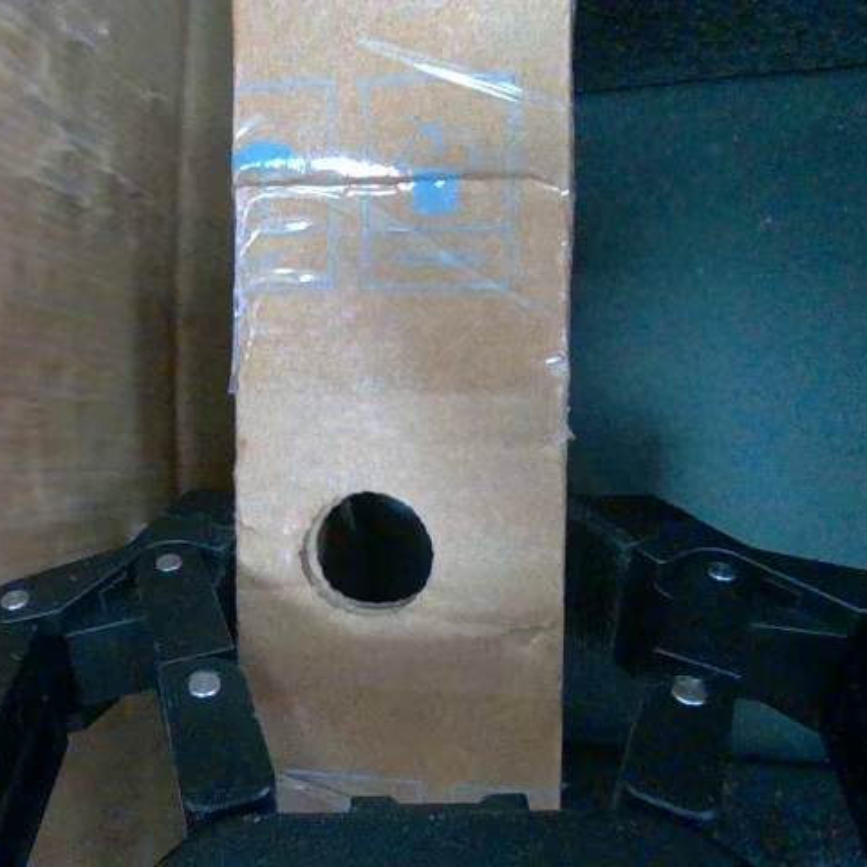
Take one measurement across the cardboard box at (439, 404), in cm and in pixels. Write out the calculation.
Physical span ~ 5.0 cm
Endpoints: (237, 404), (566, 404)
Span in pixels = 566 - 237 = 329 px
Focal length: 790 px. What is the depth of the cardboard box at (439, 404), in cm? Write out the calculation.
Distance = focal length * physical span / span in pixels = 790 * 5.0 / 329 = 12.0 cm
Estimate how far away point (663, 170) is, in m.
0.21
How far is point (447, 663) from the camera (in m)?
0.12
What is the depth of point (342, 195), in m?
0.12
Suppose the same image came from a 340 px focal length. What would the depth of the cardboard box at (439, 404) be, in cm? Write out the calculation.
Distance = focal length * physical span / span in pixels = 340 * 5.0 / 329 = 5.2 cm
